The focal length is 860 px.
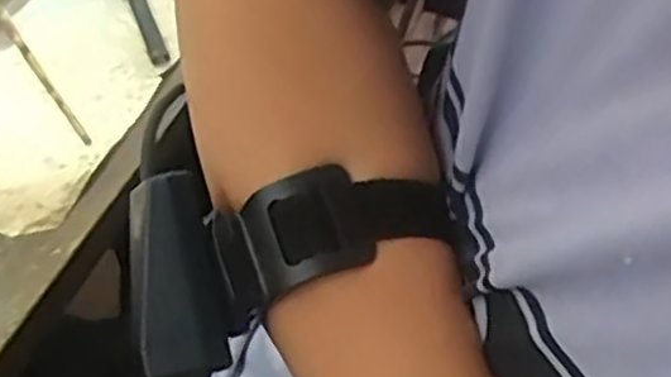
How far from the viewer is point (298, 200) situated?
28.5cm

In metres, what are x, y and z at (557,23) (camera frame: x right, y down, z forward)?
(0.063, -0.047, 0.253)

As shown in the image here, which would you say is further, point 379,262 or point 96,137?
point 96,137

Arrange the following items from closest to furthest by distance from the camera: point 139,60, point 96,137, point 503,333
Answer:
1. point 503,333
2. point 96,137
3. point 139,60

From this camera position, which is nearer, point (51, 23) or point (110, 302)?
point (110, 302)

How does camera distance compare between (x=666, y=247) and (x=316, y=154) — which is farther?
(x=316, y=154)

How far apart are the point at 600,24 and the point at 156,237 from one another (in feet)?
0.51

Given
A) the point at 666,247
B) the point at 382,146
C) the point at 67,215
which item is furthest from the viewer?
the point at 67,215

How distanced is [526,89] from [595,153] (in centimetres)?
3.7

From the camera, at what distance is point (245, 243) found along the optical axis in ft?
0.98

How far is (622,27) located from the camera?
23.3 centimetres

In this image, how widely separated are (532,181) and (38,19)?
401mm

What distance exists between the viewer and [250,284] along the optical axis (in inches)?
11.65

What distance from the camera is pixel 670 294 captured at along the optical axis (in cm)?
20.5

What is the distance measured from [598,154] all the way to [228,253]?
4.98 inches

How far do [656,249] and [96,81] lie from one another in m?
0.38

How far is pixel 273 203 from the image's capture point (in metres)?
0.29

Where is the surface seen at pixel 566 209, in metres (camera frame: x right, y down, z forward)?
(0.064, 0.006, 0.247)

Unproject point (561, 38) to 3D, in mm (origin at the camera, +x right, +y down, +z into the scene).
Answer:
(64, -42, 253)

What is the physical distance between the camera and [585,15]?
245 mm

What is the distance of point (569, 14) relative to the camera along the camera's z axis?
249mm

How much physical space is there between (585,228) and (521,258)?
0.088 ft

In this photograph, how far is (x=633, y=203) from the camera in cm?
22.2
